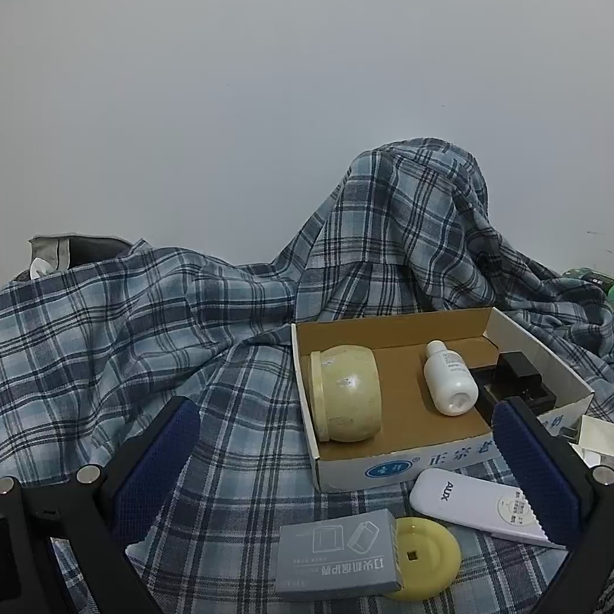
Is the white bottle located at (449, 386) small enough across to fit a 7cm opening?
yes
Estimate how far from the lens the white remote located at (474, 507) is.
18.4cm
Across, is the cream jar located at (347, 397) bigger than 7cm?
no
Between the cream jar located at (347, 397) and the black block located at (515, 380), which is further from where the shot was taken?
the black block
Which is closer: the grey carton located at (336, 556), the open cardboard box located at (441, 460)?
the grey carton
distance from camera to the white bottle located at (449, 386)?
28.0cm
